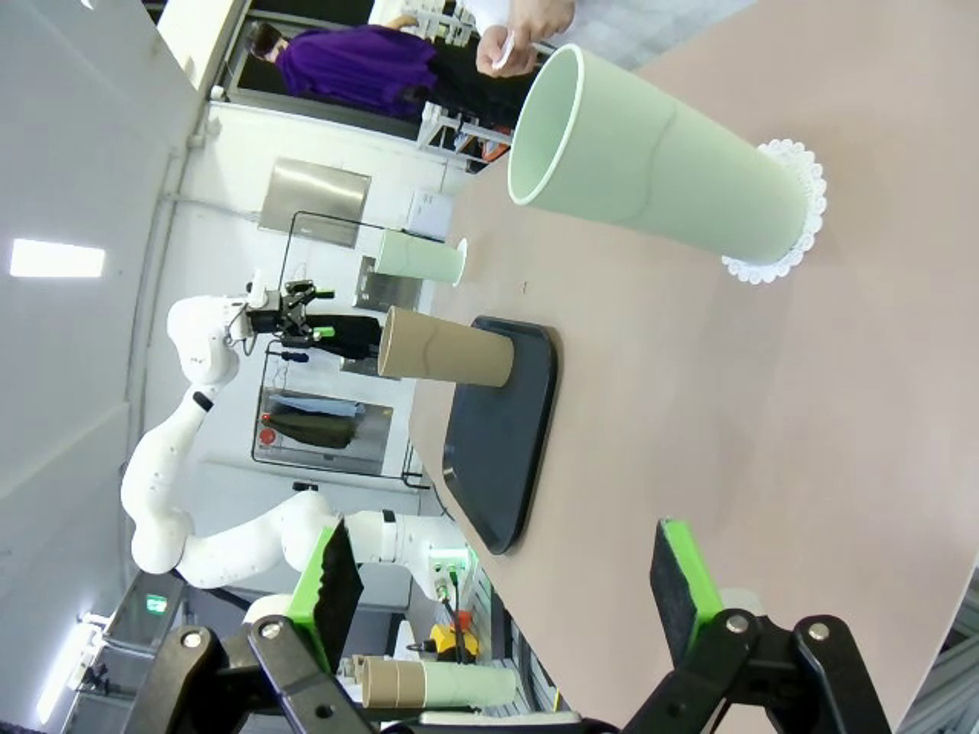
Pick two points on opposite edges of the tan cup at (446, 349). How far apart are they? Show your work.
Actual size ≈ 7.0 cm
Edge pixels: (442, 379), (451, 321)
Size in the image = √((451 − 442)² + (379 − 321)²) = 59 px
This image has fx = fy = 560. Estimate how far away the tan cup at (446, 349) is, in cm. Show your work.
Distance from the camera = focal length × actual size / size in the image = 560 × 7.0 / 59 = 66.4 cm
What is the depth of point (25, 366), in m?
2.055
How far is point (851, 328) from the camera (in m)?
0.243
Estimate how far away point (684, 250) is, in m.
0.394
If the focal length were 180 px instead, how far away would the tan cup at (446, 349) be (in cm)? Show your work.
Distance from the camera = focal length × actual size / size in the image = 180 × 7.0 / 59 = 21.4 cm
